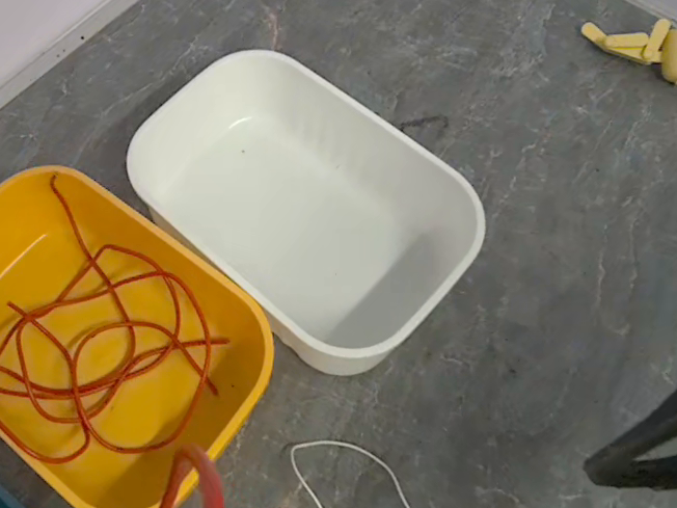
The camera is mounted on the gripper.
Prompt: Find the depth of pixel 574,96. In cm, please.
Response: About 64.7 centimetres.

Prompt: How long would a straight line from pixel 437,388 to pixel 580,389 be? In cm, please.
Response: About 9.6 centimetres.

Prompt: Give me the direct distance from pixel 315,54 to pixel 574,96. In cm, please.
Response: About 22.1 centimetres.

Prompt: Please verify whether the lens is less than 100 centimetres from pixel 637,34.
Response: Yep.

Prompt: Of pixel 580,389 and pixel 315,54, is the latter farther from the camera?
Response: Yep.

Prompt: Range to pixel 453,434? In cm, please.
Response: About 49.5 centimetres.

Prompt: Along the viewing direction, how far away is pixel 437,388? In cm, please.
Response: About 51.0 centimetres.

